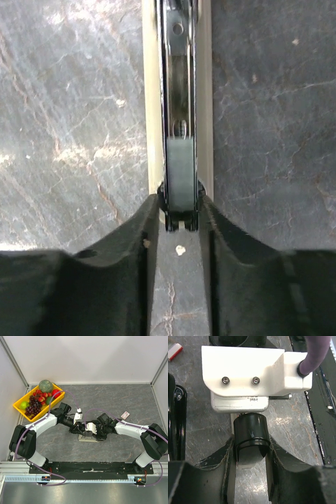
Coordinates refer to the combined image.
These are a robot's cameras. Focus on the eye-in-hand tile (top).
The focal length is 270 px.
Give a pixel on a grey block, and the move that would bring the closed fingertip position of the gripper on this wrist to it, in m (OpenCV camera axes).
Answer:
[182,168], offset (0.001, -0.018, -0.018)

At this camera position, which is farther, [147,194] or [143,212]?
[147,194]

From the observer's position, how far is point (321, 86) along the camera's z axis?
0.139 m

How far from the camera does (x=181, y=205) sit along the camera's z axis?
138mm

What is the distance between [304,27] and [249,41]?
0.028 meters

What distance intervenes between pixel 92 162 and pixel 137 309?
10.7 cm

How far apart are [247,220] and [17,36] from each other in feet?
0.542

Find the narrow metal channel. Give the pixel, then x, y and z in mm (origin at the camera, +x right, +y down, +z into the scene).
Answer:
(178, 84), at (4, -36, 119)

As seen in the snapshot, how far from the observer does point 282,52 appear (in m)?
0.136

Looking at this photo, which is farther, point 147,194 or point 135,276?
point 147,194

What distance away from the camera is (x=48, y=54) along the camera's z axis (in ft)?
0.491

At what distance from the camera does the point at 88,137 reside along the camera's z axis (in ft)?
0.527

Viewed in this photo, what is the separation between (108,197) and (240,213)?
0.081m

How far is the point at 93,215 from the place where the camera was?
0.576 feet

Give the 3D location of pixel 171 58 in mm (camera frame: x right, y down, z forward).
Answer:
(2, -46, 115)

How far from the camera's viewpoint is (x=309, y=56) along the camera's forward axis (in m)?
0.135

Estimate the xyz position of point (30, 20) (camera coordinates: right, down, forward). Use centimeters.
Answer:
(-7.2, -7.7, 14.6)

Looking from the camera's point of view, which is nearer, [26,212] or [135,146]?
[135,146]

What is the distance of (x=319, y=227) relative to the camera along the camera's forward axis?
162 millimetres
